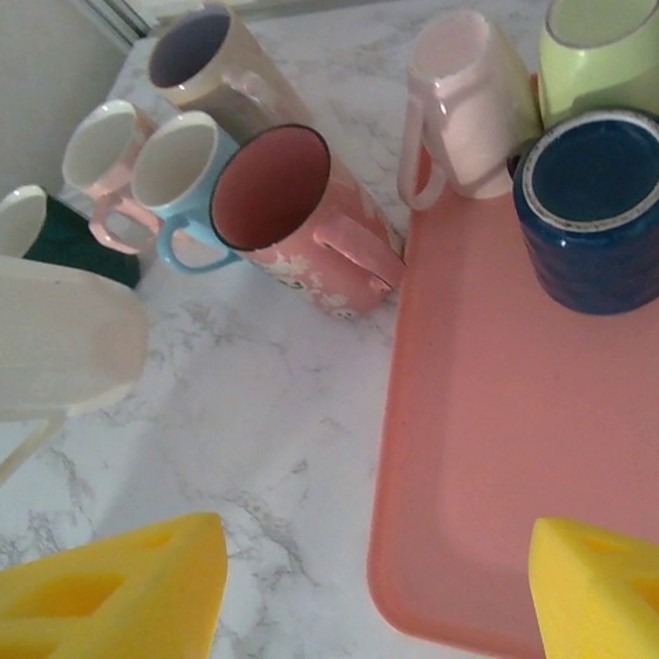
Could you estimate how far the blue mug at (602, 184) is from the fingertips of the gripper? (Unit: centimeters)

It measures 22.8 cm.

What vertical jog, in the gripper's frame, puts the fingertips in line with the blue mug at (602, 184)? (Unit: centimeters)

The up/down move of the end effector in its own frame that lines it up with the blue mug at (602, 184) is 2.9 cm up.

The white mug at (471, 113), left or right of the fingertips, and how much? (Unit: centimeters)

5.4 cm to the right or so.

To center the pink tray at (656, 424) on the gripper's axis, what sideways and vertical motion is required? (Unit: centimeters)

It's 15.1 cm to the right and 9.5 cm down in the gripper's frame.

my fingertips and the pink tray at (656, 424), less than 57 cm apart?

yes

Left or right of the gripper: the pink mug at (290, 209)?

Left, as far as I can tell.

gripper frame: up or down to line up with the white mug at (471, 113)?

In the tool frame, pointing straight at the white mug at (471, 113) requires the gripper to move up.

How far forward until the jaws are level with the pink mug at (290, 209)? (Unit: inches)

Something like 12.1 in.

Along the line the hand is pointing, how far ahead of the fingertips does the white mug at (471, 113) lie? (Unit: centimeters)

Roughly 27.4 cm ahead of the tips.

